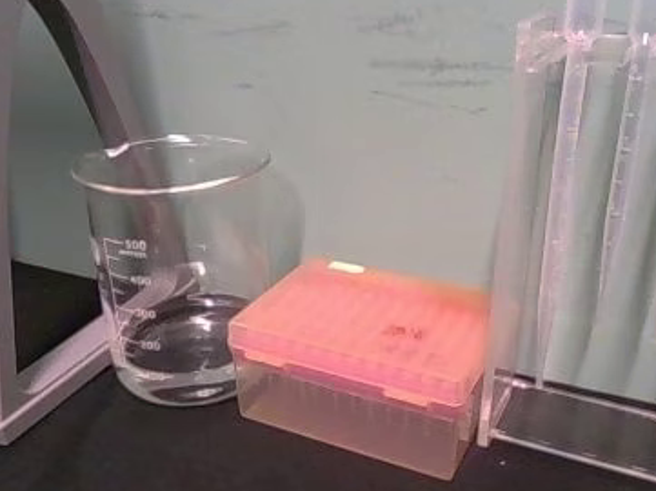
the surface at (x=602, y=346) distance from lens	35.6 cm
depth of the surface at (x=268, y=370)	33.4 cm
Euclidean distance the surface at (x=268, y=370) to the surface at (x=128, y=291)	7.5 cm
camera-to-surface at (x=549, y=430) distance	33.6 cm
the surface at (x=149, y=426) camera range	35.0 cm
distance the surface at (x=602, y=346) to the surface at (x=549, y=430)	5.4 cm
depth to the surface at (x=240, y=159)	37.6 cm
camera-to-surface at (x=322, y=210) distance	40.3 cm
